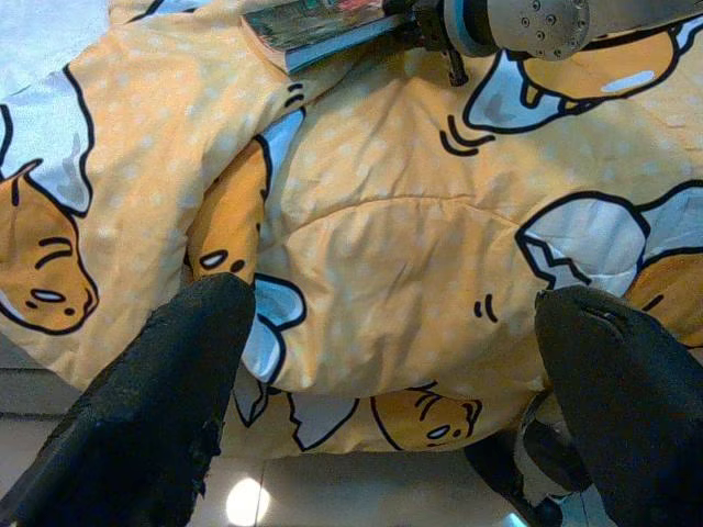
- the point at (338, 313) range from camera (inches): 14.8
- distance the point at (470, 346) to the point at (471, 331) (inches): 0.7
- Euclidean the point at (30, 48)–the point at (338, 313) (inches): 17.7
- depth at the point at (447, 279) (inches): 15.0
